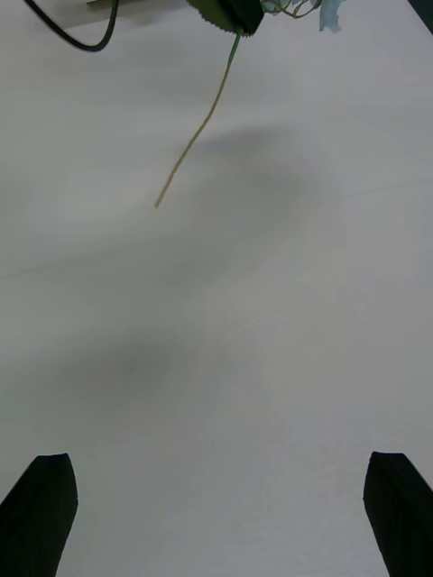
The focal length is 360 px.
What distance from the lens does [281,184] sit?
42.7 centimetres

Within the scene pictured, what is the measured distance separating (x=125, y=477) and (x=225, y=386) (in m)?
0.12

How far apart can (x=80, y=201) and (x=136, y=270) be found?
0.416 feet

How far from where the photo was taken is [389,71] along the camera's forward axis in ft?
1.59

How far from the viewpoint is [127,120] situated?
488 millimetres

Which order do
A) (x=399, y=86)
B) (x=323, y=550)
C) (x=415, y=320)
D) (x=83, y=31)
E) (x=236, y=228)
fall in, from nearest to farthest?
1. (x=323, y=550)
2. (x=415, y=320)
3. (x=236, y=228)
4. (x=399, y=86)
5. (x=83, y=31)

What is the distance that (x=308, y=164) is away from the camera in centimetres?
43.6

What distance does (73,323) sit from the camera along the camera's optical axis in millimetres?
380

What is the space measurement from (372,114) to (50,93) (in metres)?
0.46

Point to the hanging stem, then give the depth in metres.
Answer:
(189, 146), 0.461 metres

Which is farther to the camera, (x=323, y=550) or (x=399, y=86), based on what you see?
(x=399, y=86)

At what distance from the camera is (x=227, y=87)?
0.50 m

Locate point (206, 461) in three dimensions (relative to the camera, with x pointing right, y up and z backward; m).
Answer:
(-0.005, -0.155, -0.319)

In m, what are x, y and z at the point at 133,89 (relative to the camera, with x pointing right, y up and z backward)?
(-0.113, 0.290, -0.510)

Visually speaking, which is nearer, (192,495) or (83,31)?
(192,495)

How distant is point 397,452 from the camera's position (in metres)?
0.31

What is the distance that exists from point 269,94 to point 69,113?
28.3cm

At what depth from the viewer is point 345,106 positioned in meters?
0.47
